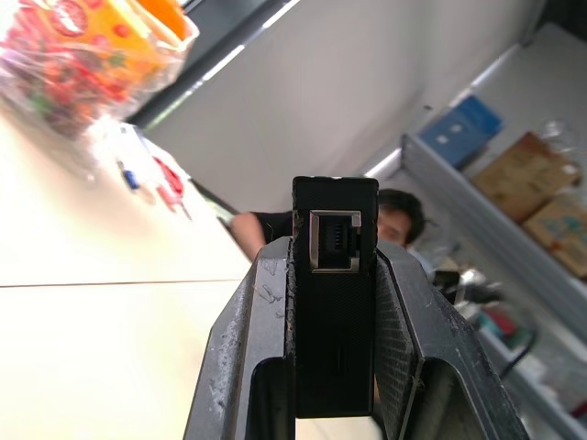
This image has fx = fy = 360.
Operator: how much further is the surface at (33, 120) than the box at pixel (336, 312) from the cam
Robot: 28.9 cm more distance.
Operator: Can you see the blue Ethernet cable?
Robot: nope
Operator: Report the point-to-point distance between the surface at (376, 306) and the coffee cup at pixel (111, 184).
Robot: I can't tell, because I don't see any coffee cup.
